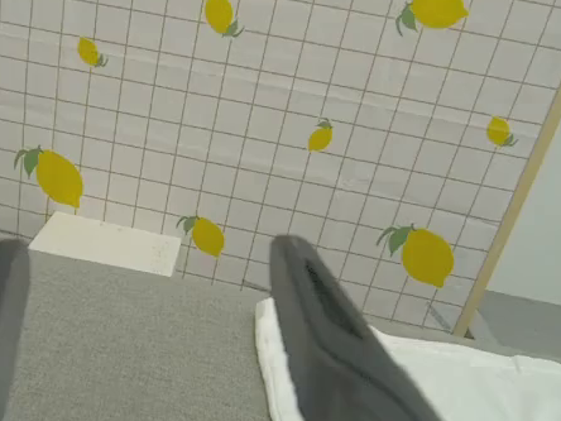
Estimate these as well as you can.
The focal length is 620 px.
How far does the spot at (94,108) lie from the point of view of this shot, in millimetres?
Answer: About 925 mm
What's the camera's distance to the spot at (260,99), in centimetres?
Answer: About 92.9 cm
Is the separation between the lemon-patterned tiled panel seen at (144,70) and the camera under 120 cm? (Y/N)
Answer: Y
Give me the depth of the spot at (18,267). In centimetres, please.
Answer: About 9.8 cm
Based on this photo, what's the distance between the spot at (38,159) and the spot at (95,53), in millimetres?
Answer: About 205 mm
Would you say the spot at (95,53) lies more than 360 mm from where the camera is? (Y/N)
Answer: Y
